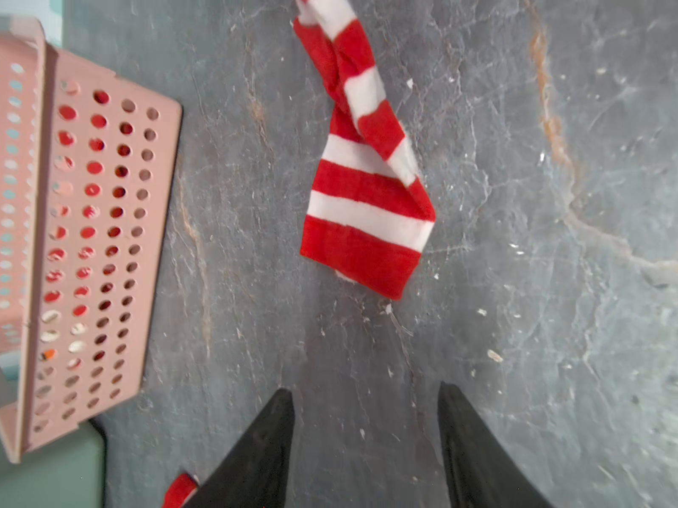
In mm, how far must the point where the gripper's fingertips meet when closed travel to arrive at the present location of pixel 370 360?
66

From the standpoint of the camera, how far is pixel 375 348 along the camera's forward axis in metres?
0.16

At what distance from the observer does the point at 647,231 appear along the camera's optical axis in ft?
0.31

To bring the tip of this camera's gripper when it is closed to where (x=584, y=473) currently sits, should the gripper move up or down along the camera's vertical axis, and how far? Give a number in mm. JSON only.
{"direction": "down", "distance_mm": 35}

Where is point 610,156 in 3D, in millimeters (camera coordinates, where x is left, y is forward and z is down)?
(-104, 99, -35)

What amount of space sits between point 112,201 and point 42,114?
0.196ft

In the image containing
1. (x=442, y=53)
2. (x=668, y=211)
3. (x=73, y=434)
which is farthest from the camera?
(x=73, y=434)

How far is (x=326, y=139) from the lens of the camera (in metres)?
0.17

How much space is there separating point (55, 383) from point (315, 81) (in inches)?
11.10

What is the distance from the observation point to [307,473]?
0.19 m

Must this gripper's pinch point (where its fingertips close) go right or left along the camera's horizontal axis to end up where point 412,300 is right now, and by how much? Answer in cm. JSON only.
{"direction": "right", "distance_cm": 3.0}

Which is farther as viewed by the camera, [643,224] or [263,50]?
[263,50]

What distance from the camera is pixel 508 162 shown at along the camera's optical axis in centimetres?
11.8

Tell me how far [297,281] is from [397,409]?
0.300 feet

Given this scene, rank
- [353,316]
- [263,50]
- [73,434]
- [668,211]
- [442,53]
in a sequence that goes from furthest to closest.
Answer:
1. [73,434]
2. [263,50]
3. [353,316]
4. [442,53]
5. [668,211]

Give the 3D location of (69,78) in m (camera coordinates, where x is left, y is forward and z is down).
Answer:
(0.163, 0.185, -0.100)

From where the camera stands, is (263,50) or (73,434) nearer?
(263,50)

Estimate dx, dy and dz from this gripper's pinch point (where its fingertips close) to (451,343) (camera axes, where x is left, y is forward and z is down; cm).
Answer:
(-4.7, 3.9, -0.8)

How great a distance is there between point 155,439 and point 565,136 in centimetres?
38.8

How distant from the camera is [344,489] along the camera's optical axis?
0.17 metres

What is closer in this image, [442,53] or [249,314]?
[442,53]

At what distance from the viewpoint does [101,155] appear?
0.21m

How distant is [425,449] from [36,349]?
0.877 ft

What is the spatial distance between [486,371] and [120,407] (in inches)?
14.92

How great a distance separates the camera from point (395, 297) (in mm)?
146

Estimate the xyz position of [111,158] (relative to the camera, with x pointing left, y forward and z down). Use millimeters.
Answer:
(159, 214, -63)

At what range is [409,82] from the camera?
0.14 m
